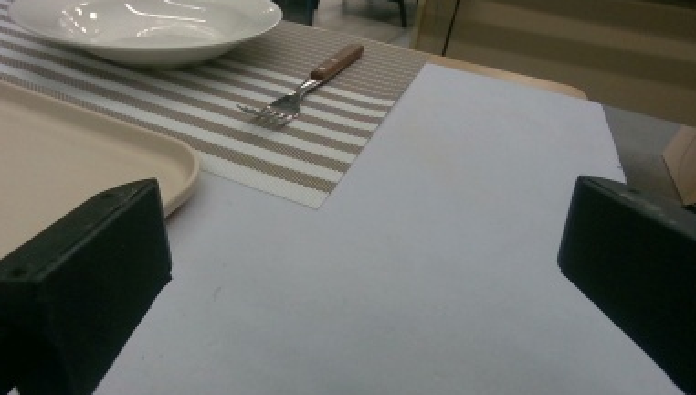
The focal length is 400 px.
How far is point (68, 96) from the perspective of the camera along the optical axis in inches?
10.62

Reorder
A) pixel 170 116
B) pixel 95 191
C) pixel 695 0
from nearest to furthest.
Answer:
pixel 95 191
pixel 170 116
pixel 695 0

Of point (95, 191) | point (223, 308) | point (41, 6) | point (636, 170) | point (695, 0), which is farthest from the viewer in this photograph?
point (636, 170)

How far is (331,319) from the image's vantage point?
0.508 ft

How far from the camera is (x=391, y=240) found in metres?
0.195

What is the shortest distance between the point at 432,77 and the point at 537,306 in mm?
263

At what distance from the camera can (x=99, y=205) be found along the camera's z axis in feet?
0.223

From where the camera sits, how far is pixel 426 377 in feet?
0.460

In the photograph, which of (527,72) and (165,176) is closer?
(165,176)

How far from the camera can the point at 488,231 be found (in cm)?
20.8

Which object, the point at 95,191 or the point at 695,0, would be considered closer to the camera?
the point at 95,191

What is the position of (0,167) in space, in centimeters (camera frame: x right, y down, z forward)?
(-17.9, -1.6, 19.7)

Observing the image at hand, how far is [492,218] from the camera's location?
0.217 meters

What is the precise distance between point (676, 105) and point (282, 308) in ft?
5.532

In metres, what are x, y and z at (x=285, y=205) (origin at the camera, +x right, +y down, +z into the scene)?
(-0.033, 0.004, 0.207)

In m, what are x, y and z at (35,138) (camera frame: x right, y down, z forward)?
(-0.180, -0.034, 0.221)

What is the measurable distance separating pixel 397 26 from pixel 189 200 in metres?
3.410

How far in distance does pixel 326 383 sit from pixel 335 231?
7.7 centimetres

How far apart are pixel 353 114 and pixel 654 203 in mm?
237

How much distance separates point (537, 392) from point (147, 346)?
13.8 centimetres

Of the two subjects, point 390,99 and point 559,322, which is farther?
point 390,99

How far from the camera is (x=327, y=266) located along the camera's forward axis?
17.7cm

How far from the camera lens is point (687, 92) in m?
1.331
